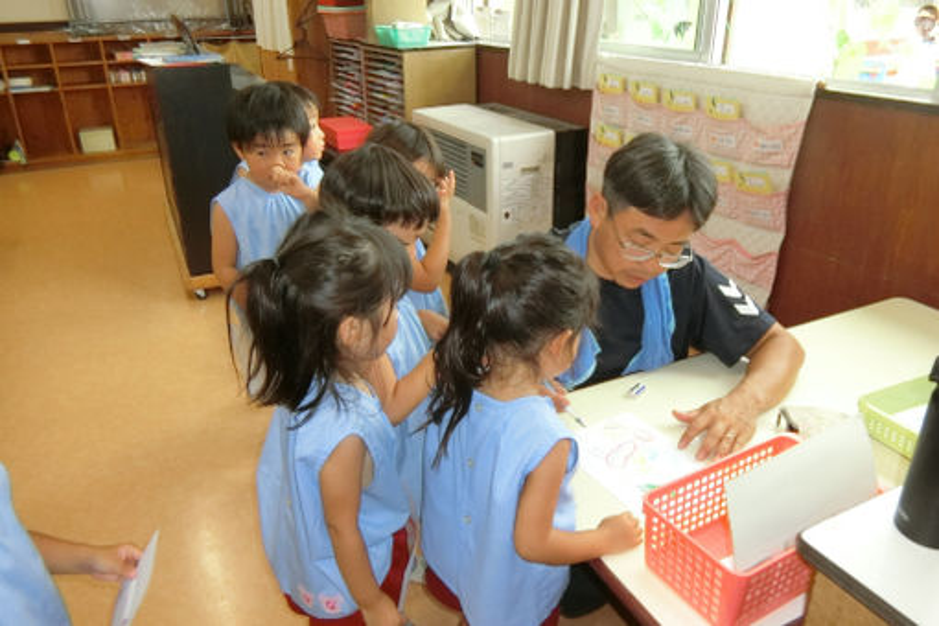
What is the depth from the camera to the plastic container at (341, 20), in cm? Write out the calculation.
Opposite edges: (317, 11), (365, 11)
Physical span parallel to the image plane ≈ 26.8 cm
Span in pixels = 365 − 317 = 48 px
Focal length ≈ 670 px
Distance = focal length × physical span / span in pixels = 670 × 26.8 / 48 = 374.1 cm
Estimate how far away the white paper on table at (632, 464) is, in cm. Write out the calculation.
Opposite edges: (576, 434), (702, 465)
Physical span parallel to the image plane ≈ 21.7 cm
Span in pixels = √((702 − 576)² + (465 − 434)²) = 130 px
Distance = focal length × physical span / span in pixels = 670 × 21.7 / 130 = 111.8 cm
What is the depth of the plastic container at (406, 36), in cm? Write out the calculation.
Opposite edges: (374, 35), (431, 35)
Physical span parallel to the image plane ≈ 27.8 cm
Span in pixels = 431 − 374 = 57 px
Distance = focal length × physical span / span in pixels = 670 × 27.8 / 57 = 326.8 cm
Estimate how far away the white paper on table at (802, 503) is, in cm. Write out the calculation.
Opposite edges: (730, 531), (873, 450)
Physical span parallel to the image plane ≈ 18.5 cm
Span in pixels = √((873 − 730)² + (531 − 450)²) = 164 px
Distance = focal length × physical span / span in pixels = 670 × 18.5 / 164 = 75.6 cm
